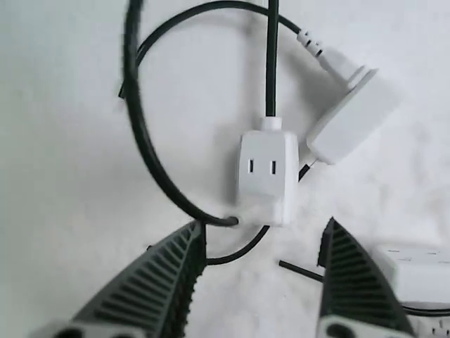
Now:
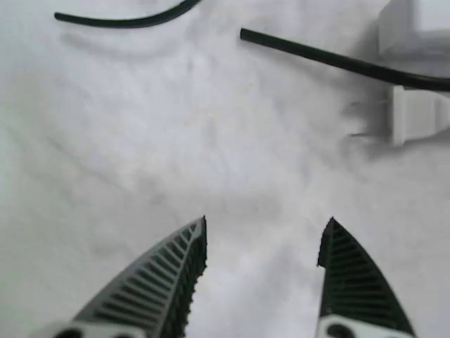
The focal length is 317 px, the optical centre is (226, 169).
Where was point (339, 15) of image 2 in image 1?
hidden
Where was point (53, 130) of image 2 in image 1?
hidden
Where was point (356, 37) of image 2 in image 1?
hidden
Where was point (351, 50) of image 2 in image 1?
hidden
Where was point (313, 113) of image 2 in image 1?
hidden
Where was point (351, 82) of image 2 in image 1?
hidden
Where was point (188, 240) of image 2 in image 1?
on the gripper
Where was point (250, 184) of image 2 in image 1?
out of view
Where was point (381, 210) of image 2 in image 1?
out of view
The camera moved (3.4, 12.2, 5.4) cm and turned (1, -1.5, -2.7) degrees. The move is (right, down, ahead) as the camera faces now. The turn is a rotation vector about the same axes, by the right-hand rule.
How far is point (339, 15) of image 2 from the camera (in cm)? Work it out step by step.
Match in image 1: hidden, so can't triangulate
Depth ≈ 13.6 cm
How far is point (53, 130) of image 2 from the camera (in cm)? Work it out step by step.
Match in image 1: hidden, so can't triangulate
Depth ≈ 16.4 cm
